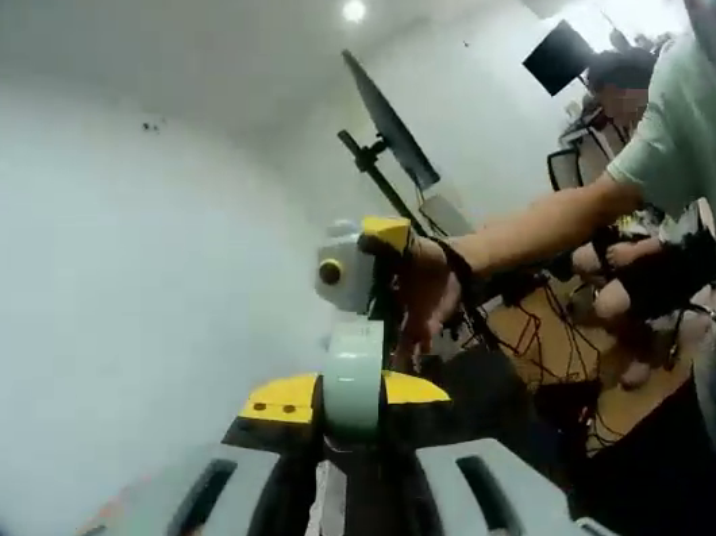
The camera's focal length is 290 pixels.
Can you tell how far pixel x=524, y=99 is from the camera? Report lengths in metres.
1.91
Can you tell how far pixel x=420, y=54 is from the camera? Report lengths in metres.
1.96
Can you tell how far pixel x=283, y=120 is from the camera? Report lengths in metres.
2.23
